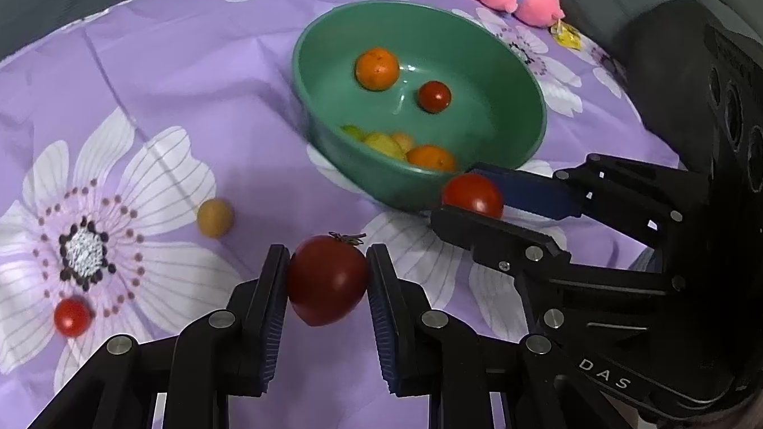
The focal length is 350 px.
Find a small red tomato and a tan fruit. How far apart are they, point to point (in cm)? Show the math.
Small red tomato: at (71, 317), depth ≈ 16.7 cm
Tan fruit: at (215, 219), depth ≈ 22.5 cm
Gap in the image plane ≈ 11.4 cm
Depth gap = 22.5 − 16.7 = 5.8 cm
Distance = √(gap in the image plane² + depth gap²) = √(11.4² + 5.8²) = 12.8 cm
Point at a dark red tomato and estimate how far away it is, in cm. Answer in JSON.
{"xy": [327, 280], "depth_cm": 10.3}
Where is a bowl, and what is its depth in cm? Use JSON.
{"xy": [321, 43], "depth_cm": 28.5}
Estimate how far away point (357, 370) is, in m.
0.183
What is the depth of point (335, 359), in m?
0.188
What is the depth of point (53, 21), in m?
0.375
